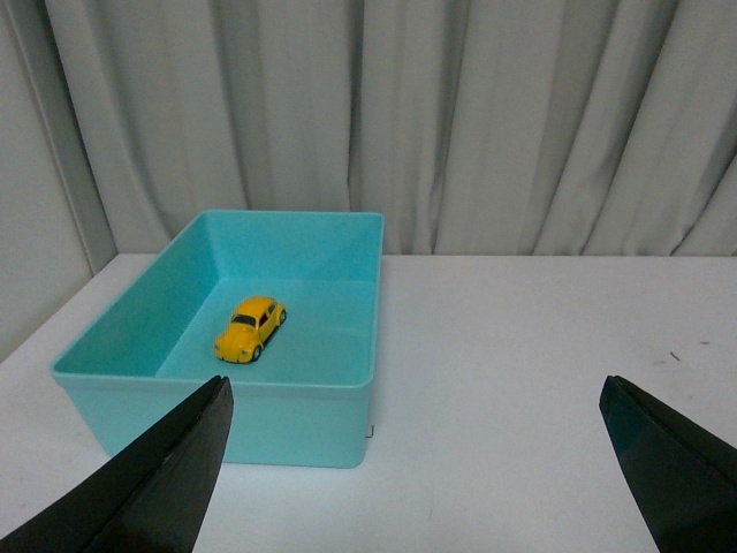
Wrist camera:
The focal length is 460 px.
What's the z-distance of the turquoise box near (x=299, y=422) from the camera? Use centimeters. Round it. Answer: 34 centimeters
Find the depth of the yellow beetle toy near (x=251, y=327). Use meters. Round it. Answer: 0.48 meters
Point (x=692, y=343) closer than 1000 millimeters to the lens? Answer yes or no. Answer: yes
